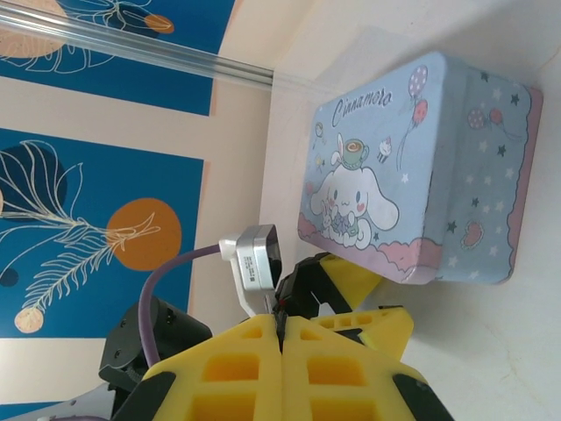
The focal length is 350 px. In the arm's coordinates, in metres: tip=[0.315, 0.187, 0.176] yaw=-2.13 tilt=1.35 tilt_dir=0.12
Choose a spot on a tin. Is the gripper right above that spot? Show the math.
Tin: pixel (412, 167)
Spot straight below the gripper: right of the picture
Offset right in the picture ≈ -0.039 m
Offset up in the picture ≈ 0.091 m
Picture right, in the arm's axes = (cos(yaw), sin(yaw)) = (cos(-2.13), sin(-2.13)) = (-0.531, -0.848)
Picture up, in the arm's axes = (-sin(yaw), cos(yaw)) = (0.848, -0.531)
Move = offset right · picture right + offset up · picture up = -0.039 · (-0.531, -0.848) + 0.091 · (0.848, -0.531) = (0.098, -0.015) m
New position = tip + move = (0.315, 0.187) + (0.098, -0.015) = (0.413, 0.172) m
Distance to move = √(0.098² + (-0.015)²) = 0.099 m
Lined up (within 0.02 m)? 0.099 ≥ 0.02, so no
